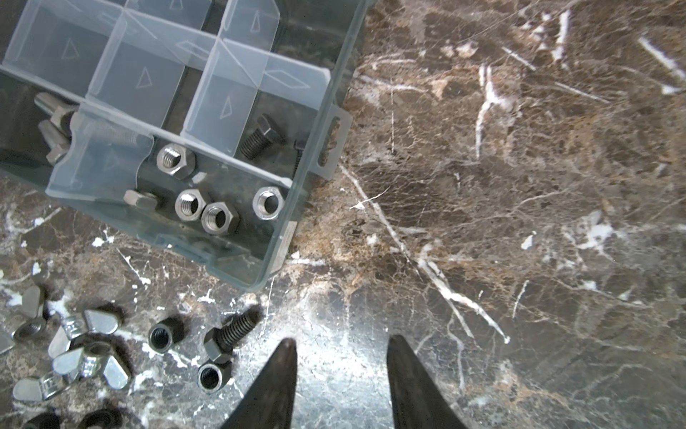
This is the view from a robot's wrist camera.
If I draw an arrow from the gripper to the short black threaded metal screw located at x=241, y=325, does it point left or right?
Left
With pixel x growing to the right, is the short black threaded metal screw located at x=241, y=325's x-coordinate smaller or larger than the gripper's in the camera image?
Smaller
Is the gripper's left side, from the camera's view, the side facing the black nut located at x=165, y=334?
Yes
